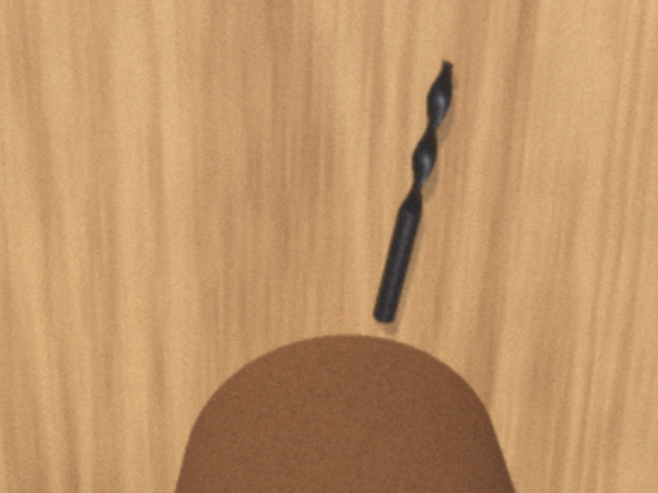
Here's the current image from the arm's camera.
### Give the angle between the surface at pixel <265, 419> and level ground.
about 89°

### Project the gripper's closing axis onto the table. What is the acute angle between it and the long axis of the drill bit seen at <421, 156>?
about 77°

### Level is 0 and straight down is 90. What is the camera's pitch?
about 66°

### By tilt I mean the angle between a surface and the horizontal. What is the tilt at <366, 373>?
about 89°

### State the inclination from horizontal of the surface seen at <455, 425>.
about 89°

